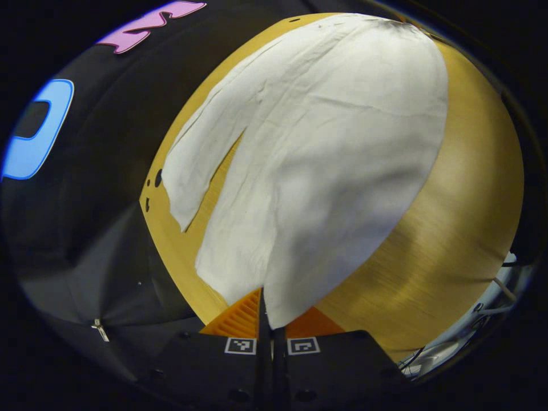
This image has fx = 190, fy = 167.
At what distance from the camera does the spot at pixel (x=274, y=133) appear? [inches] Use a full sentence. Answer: The spot at pixel (x=274, y=133) lies at roughly 6.7 in from the camera.
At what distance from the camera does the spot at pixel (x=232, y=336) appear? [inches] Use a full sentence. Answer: The photo places the spot at pixel (x=232, y=336) at a depth of 2.6 in.
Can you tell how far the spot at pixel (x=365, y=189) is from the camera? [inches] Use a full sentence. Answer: Looking through the camera, the spot at pixel (x=365, y=189) is about 4.5 in away.
